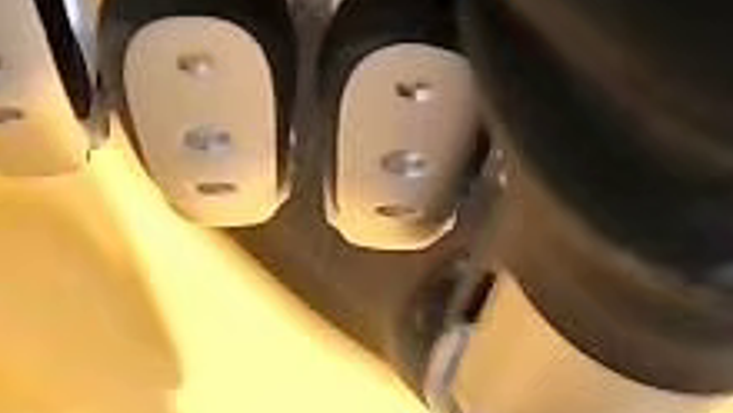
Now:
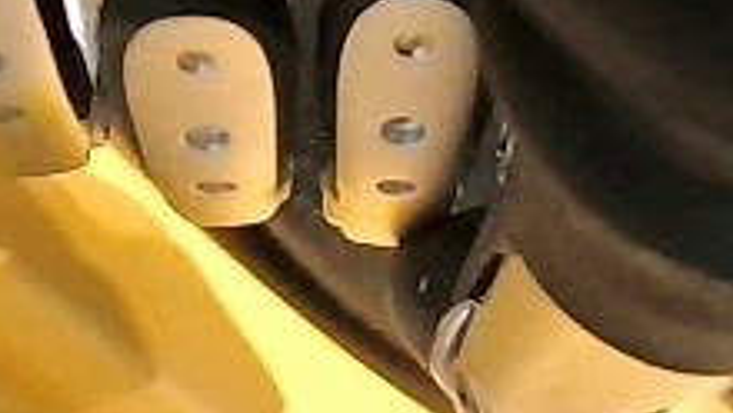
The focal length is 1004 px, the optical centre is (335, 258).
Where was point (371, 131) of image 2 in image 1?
moved
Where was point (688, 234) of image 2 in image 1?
on the gripper
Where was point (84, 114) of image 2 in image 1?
on the gripper
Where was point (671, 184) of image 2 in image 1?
on the gripper
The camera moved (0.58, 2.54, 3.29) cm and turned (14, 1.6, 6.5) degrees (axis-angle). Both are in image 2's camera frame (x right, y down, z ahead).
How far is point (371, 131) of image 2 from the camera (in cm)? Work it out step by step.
Match in image 1: it moved, so can't triangulate
Depth ≈ 11.3 cm
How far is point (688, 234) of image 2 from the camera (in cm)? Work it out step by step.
Match in image 1: it moves with the camera, so can't triangulate
Depth ≈ 7.1 cm
